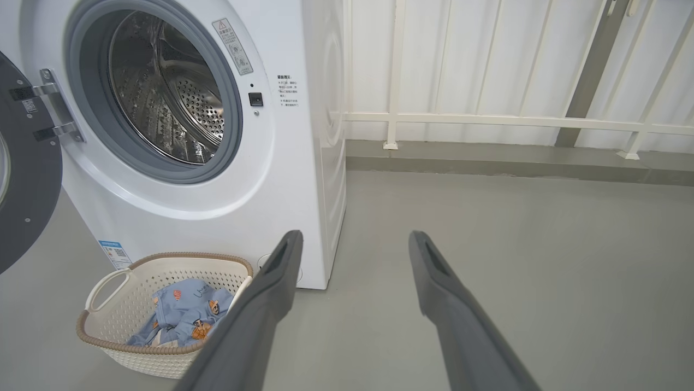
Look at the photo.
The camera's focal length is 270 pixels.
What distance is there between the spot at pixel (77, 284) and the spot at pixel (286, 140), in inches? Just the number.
29.0

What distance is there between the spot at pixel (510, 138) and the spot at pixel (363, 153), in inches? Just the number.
29.1

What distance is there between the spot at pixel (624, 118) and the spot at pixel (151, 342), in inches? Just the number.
69.5

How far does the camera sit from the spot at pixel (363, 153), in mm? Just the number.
1214

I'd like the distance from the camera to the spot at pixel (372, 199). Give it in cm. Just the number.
101.2

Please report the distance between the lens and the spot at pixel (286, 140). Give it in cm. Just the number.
44.2

